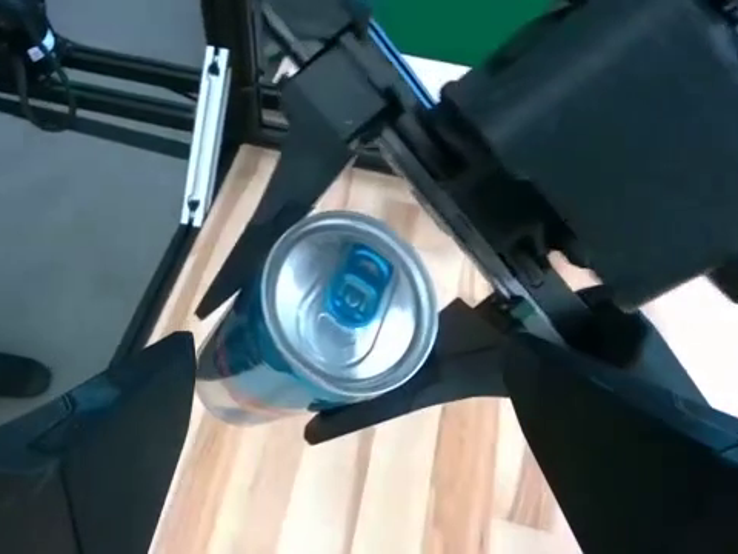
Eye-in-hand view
Are the gripper fingertips closer than 9 millimetres to the can at column 320, row 340? nope
